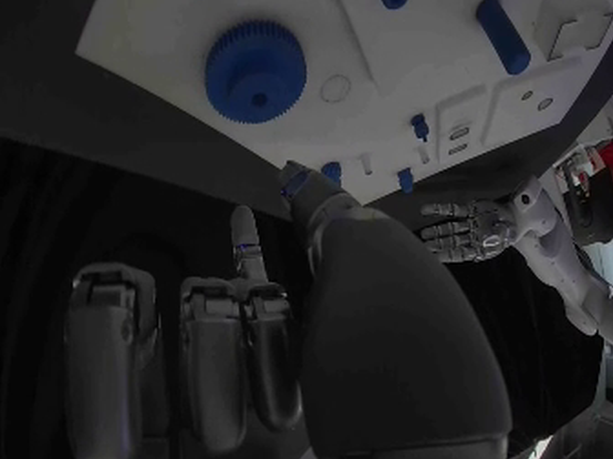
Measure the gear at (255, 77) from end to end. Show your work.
True span ≈ 5.0 cm
Endpoints: (255, 20), (255, 122)
Apparent span = 122 − 20 = 102 px
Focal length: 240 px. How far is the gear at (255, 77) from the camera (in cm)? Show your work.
Depth = focal length × true span ÷ apparent span = 240 × 5.0 ÷ 102 = 11.8 cm
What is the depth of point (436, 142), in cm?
25.6
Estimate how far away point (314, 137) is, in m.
0.211
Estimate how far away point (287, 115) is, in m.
0.179
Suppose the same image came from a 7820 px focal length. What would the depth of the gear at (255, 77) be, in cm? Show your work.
Depth = focal length × true span ÷ apparent span = 7820 × 5.0 ÷ 102 = 383.3 cm
